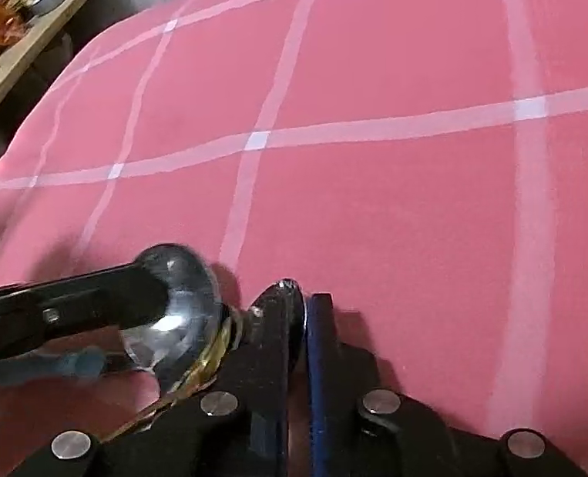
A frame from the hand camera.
Operator: Of the spot at (30,224) and the smaller silver spoon @ (285,291), which lies nearer to the camera? Answer in a sentence.
Robot: Weighing the spot at (30,224) against the smaller silver spoon @ (285,291) for camera distance, the nearer is the smaller silver spoon @ (285,291).
Operator: What's the depth to the blue-handled utensil @ (69,364)? Answer in a sentence.
Robot: From where the picture was taken, the blue-handled utensil @ (69,364) is about 16 centimeters away.
Operator: Is the spot at (273,78) nearer the camera than the spot at (154,439), or is it the reverse? Answer in a sentence.
Robot: Between the spot at (273,78) and the spot at (154,439), the one that comes first in depth is the spot at (154,439).
Operator: how far away is the spot at (189,365) from the camera in this shot
Answer in a sentence.
Robot: The estimated depth of the spot at (189,365) from the camera is 14 centimeters.
